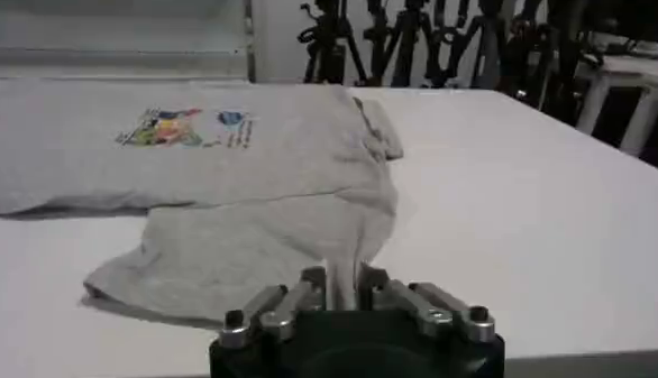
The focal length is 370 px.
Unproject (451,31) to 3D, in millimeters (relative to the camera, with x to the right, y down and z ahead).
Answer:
(426, -543, 1292)

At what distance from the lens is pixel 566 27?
1183 millimetres

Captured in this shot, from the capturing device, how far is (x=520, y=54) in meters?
1.189

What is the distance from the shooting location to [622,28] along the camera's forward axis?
3.844ft

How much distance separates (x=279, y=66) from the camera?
4.995 feet

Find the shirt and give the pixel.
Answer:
(252, 200)

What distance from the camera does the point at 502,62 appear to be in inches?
48.49

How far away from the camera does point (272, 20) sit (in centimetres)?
146.6

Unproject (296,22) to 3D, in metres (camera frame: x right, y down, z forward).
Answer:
(-0.124, -0.645, 1.466)

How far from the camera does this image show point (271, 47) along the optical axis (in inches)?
59.43

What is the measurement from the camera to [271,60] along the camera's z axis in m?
1.513
